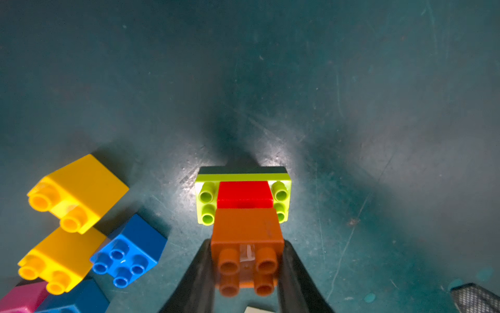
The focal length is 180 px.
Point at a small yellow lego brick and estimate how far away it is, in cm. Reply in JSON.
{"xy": [80, 191], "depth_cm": 9.4}
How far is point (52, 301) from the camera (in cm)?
13.2
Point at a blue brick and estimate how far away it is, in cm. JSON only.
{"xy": [131, 254], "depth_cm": 11.6}
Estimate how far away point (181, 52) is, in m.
0.095
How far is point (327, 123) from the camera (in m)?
0.111
